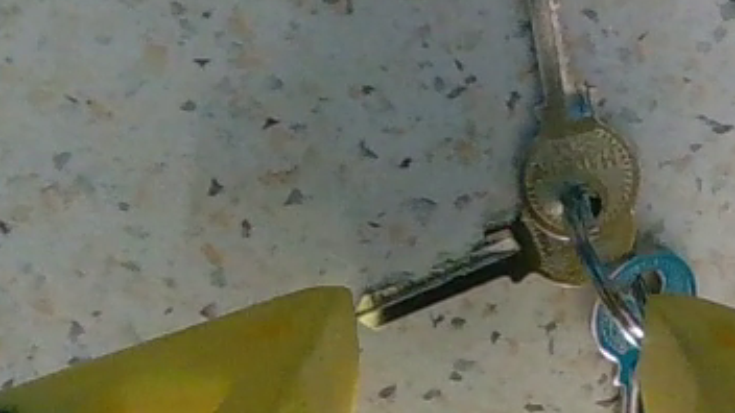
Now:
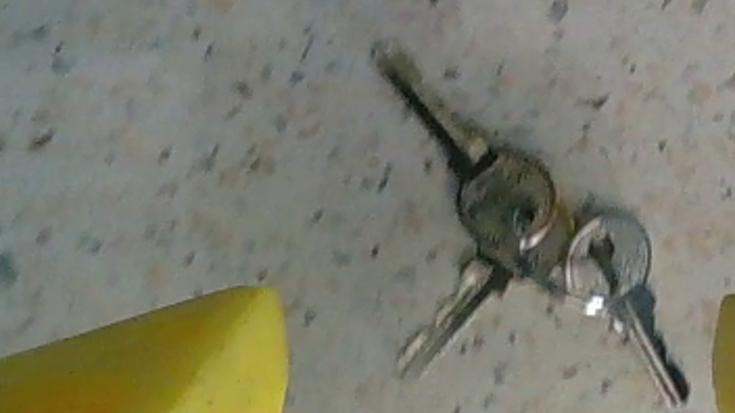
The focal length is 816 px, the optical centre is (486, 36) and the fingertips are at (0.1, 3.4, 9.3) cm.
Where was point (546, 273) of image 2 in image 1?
[574, 283]
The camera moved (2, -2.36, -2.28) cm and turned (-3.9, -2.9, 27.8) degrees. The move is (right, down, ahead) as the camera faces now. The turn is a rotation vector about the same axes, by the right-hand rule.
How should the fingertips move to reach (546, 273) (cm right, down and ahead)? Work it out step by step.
Same point in image 1: (574, 283)
Lens distortion: small
With the camera's turn undone = (574, 283) rotated by (3.9, 2.9, -27.8) degrees = (704, 149)
Parallax in x = 704 - 546 = 158 px
Pixels from centre = 704 - 486 = 218 px
Depth = (focal length * move right - pixels from centre * move ahead) / parallax = (816 * 2 - 218 * (-2.28)) / 158 = (1632 - (-497.04)) / 158 = 2129.04 / 158 = 13.5 cm
Right of the camera = (x - centre x) * depth / focal length = (546 - 486) * 13.5 / 816 = 1.0 cm
Down from the camera = (y - centre y) * depth / focal length = (273 - 36) * 13.5 / 816 = 3.9 cm
Offset = (right, down, depth) - fingertips = (1.0, 3.9, 13.5) - (0.1, 3.4, 9.3) = (0.9, 0.5, 4.2) cm
Between the fingers? no
